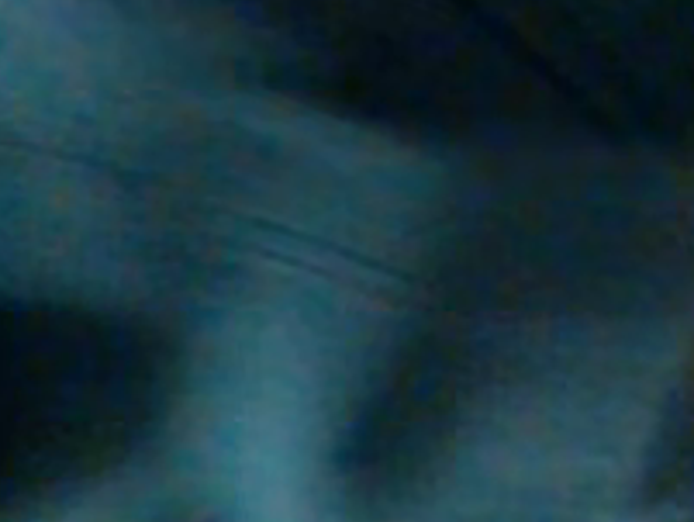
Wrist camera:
What's the distance to the spot at (94, 164) from the camera position?
[a] 3 cm [b] 12 cm [c] 6 cm
-> [b]
What's the distance to the spot at (305, 323) from the camera position?
[a] 18 cm [b] 12 cm
-> [b]
What's the distance to the spot at (350, 81) from the camera position?
[a] 23 cm [b] 11 cm
-> [b]
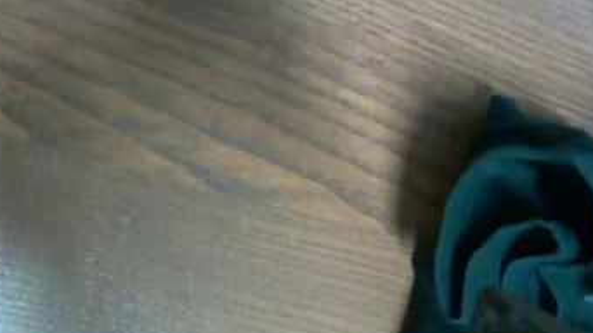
What's the distance to the spot at (583, 47) from the camera position?
[a] 61 cm [b] 34 cm
-> [b]
What's the distance to the spot at (97, 56) from the camera position?
[a] 22 cm [b] 44 cm [c] 11 cm
-> [a]
What's the distance to the spot at (448, 87) from the camera position?
[a] 63 cm [b] 29 cm [c] 137 cm [d] 295 cm
-> [b]
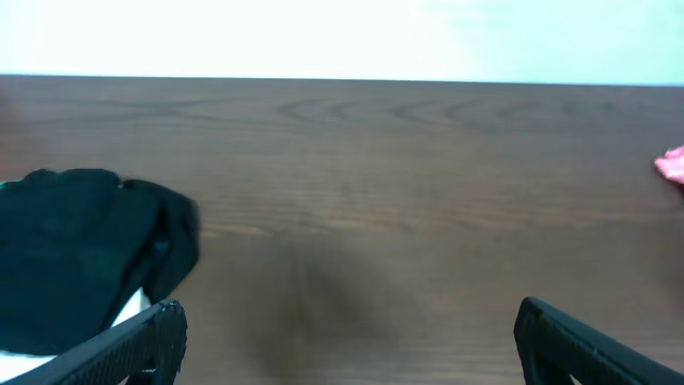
What's the distance to the spot at (230, 163) from the camera position?
[a] 11 cm [b] 23 cm [c] 108 cm [d] 50 cm
-> [d]
What's the distance to the spot at (190, 90) from the camera position?
[a] 60 cm [b] 42 cm [c] 29 cm
-> [a]
What's the distance to the spot at (53, 113) from the camera position?
[a] 99 cm [b] 54 cm
-> [b]
